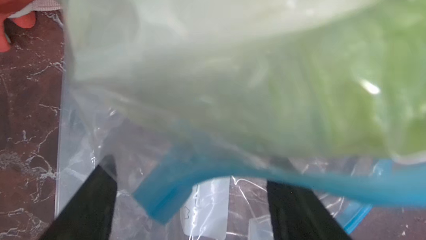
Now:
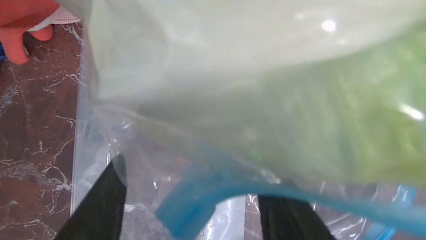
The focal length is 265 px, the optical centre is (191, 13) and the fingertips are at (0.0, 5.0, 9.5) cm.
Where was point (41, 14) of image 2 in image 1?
[22, 0]
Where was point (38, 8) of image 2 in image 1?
out of view
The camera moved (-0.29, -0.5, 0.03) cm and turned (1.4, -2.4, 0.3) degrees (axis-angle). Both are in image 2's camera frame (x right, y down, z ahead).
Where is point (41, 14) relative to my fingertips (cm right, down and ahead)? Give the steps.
Match in image 1: (22, 0)
Lens distortion: small
With the camera's turn undone = (22, 0) rotated by (-1.4, 2.4, -0.3) degrees = (37, 8)
Disparity in y = 8 - 14 = -6 px, too small to triangulate
Depth ≈ 25.6 cm
Right of the camera = (x - centre x) × depth / focal length = (41 - 191) × 25.6 / 265 = -14.5 cm
Down from the camera = (y - centre y) × depth / focal length = (14 - 13) × 25.6 / 265 = 0.1 cm
Offset = (right, down, depth) - fingertips = (-14.5, 0.1, 25.6) - (0.0, 5.0, 9.5) = (-14.5, -4.9, 16.1) cm
Would the fingertips close on that exact spot? no
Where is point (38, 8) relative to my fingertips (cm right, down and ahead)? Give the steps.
Match in image 1: out of view, so can't triangulate
Depth ≈ 25.7 cm
Right of the camera = (x - centre x) × depth / focal length = (38 - 191) × 25.7 / 265 = -14.8 cm
Down from the camera = (y - centre y) × depth / focal length = (8 - 13) × 25.7 / 265 = -0.5 cm
Offset = (right, down, depth) - fingertips = (-14.8, -0.5, 25.7) - (0.0, 5.0, 9.5) = (-14.8, -5.5, 16.2) cm
Would the fingertips close on that exact spot? no
